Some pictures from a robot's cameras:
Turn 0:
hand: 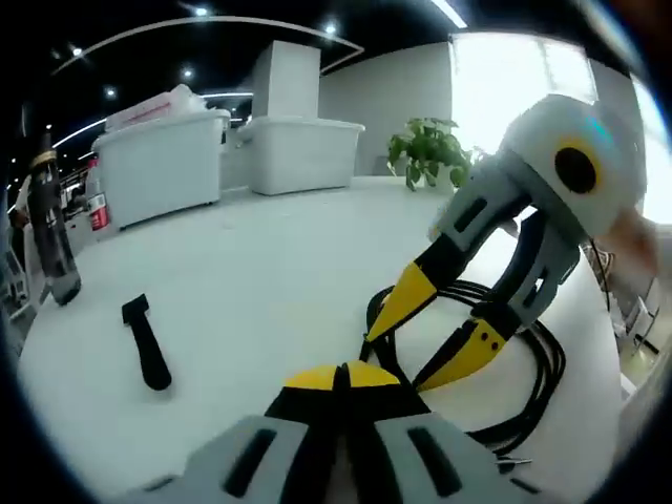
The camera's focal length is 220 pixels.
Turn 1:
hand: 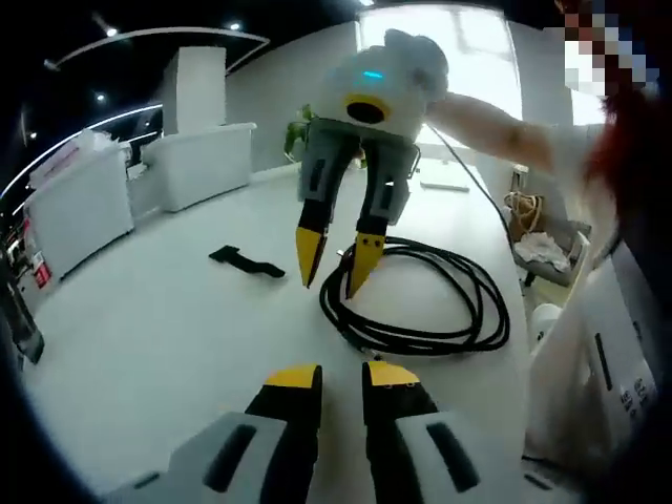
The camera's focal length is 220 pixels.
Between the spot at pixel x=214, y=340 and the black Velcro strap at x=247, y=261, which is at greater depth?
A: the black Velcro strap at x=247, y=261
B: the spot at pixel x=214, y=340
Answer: A
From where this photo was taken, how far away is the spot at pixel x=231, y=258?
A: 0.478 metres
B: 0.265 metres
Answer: B
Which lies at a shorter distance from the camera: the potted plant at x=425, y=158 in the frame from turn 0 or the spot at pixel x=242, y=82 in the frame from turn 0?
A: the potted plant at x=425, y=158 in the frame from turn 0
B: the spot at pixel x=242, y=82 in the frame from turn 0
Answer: A
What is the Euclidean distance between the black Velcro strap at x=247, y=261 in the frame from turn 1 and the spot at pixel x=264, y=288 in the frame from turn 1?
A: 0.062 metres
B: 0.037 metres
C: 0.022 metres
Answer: A
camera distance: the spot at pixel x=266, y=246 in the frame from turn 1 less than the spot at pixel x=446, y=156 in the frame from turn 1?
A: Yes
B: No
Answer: A
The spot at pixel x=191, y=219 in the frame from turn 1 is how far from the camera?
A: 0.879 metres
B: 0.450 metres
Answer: B
